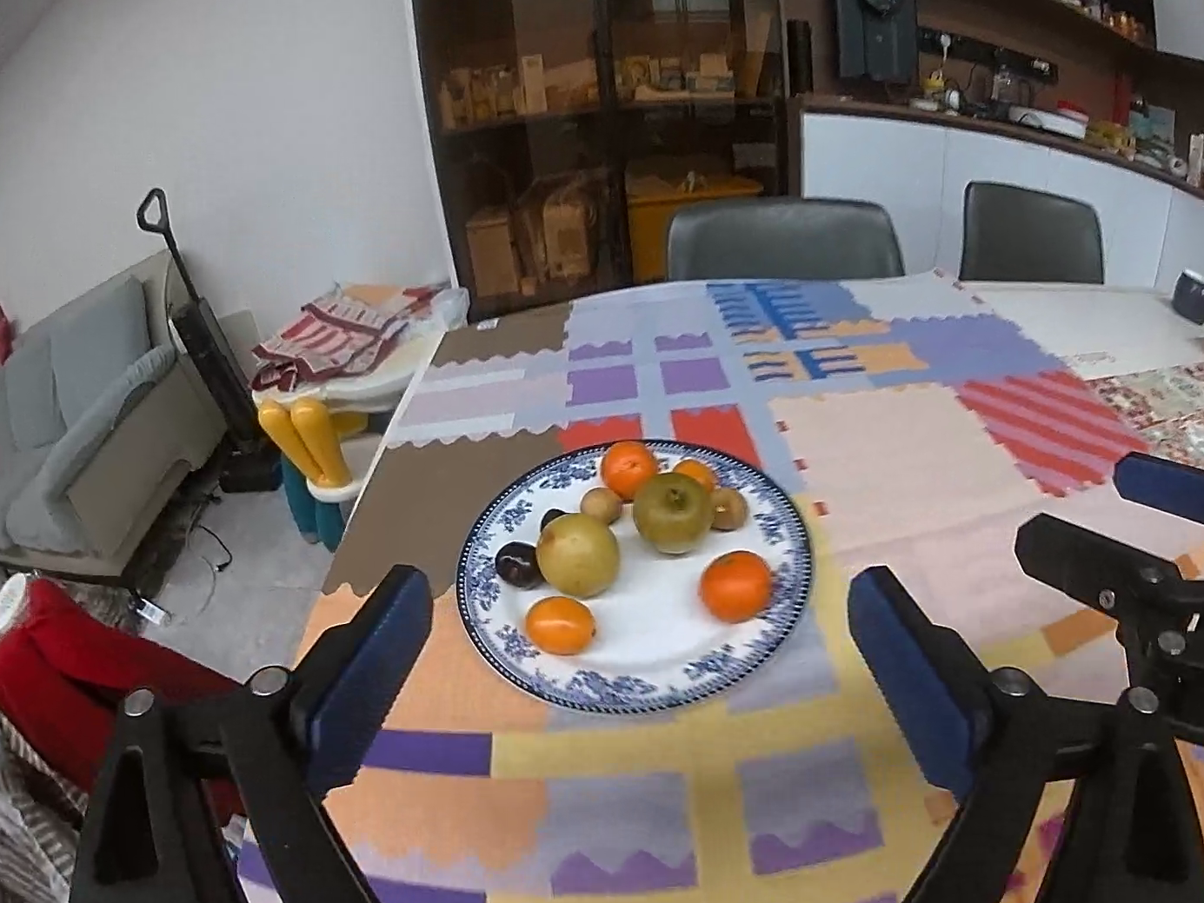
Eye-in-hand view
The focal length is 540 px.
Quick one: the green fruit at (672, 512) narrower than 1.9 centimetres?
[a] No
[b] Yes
[a]
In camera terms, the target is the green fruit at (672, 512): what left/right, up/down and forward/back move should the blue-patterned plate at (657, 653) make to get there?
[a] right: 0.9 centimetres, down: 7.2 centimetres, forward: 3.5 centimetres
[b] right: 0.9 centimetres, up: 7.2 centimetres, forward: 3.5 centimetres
[b]
